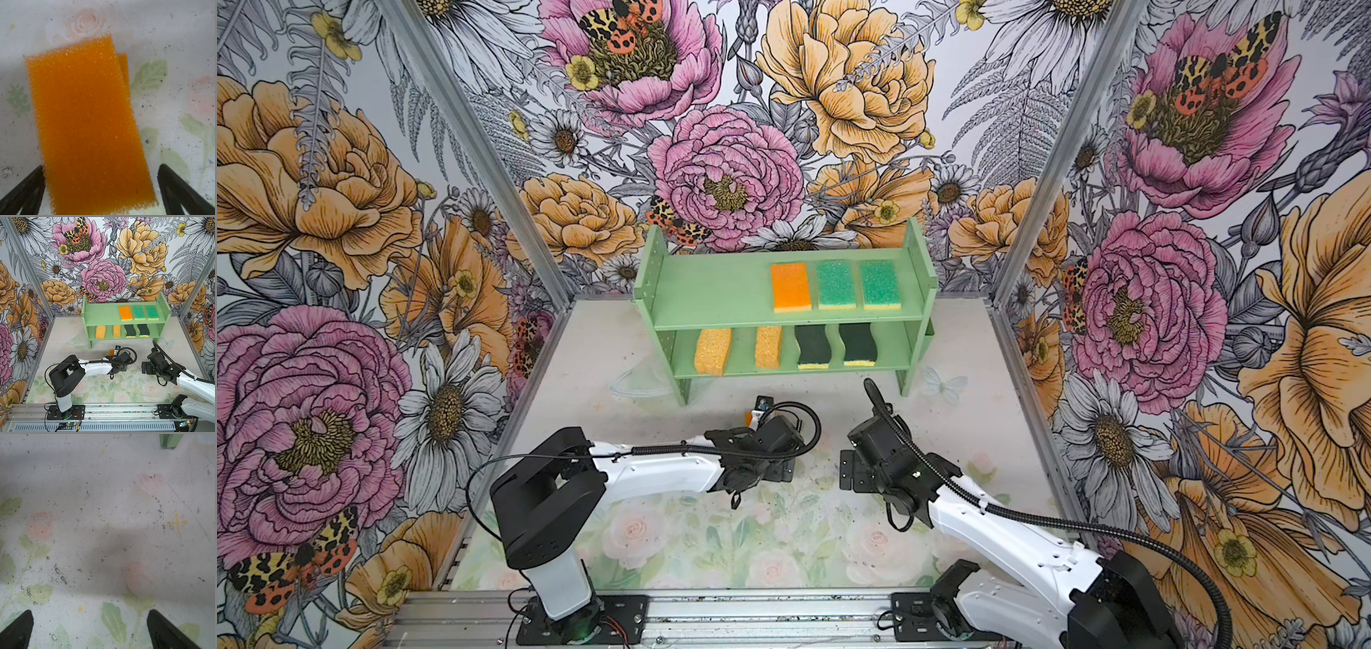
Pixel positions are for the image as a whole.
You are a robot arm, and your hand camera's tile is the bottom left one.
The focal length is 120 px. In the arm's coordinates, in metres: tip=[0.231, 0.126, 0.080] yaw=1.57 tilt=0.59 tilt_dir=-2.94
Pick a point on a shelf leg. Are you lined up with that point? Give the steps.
Shelf leg: pixel (169, 441)
Going straight down, the gripper lands at: (95, 592)
Gap right in the picture ≈ 0.099 m
Gap up in the picture ≈ 0.188 m
Picture right, in the arm's axes = (cos(yaw), sin(yaw)) = (cos(1.57), sin(1.57)) = (0.001, 1.000)
Picture up, in the arm's axes = (-sin(yaw), cos(yaw)) = (-1.000, 0.001)
Move = gap right × picture right + gap up × picture up = 0.099 × (0.001, 1.000) + 0.188 × (-1.000, 0.001) = (-0.188, 0.099) m
New position = tip + move = (0.231, 0.126) + (-0.188, 0.099) = (0.043, 0.225) m
Length of the move = √((-0.188)² + 0.099²) = 0.212 m
Lined up (within 0.02 m)? 0.212 ≥ 0.02, so no
